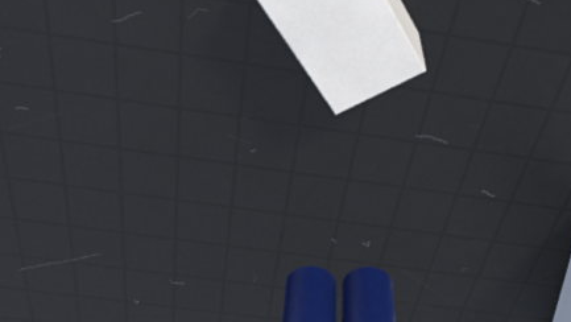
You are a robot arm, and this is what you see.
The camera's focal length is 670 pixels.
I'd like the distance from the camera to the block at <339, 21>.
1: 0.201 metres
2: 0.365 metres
1
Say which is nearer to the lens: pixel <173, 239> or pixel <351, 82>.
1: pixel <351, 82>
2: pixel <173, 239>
1
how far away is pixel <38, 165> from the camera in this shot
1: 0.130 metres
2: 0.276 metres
2
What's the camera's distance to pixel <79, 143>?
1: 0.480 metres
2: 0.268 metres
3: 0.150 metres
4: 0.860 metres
2
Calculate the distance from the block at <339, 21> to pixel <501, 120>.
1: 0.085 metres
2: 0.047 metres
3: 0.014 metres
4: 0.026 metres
1
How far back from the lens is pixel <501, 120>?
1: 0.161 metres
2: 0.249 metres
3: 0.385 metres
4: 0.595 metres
2
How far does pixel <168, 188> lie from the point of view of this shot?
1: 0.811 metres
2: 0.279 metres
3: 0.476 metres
2
